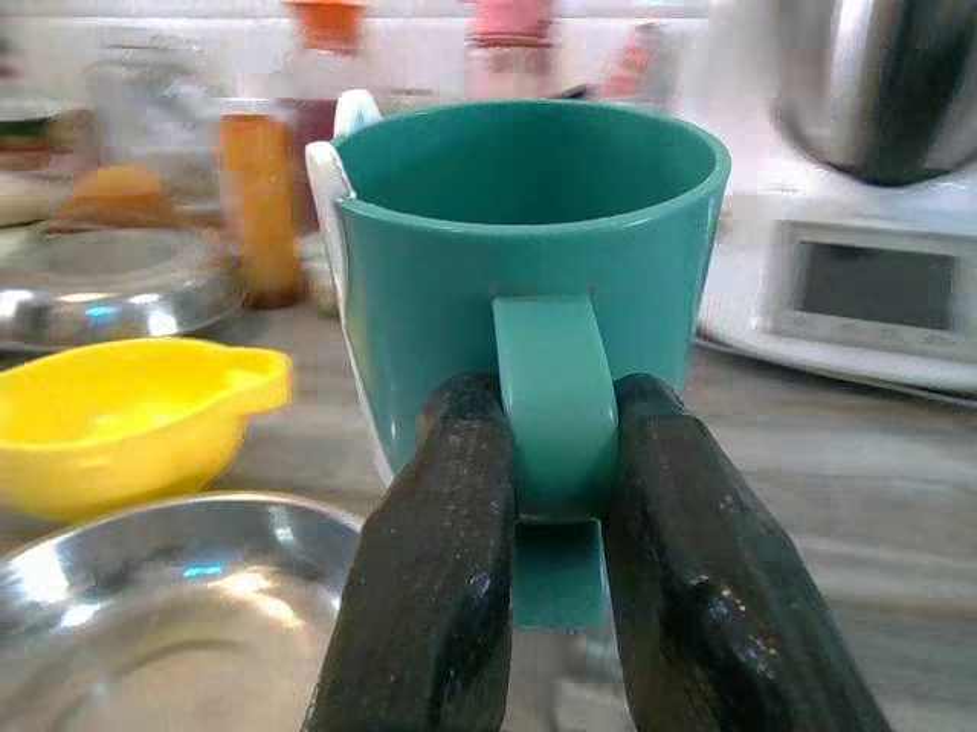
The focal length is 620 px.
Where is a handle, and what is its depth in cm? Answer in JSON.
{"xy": [554, 372], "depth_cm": 8.1}
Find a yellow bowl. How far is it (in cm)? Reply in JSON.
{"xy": [96, 415], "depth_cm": 29.6}
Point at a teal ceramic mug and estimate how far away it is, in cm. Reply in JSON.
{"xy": [516, 240], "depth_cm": 8.8}
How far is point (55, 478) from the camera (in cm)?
22.7
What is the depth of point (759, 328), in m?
0.408
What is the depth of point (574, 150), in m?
0.155
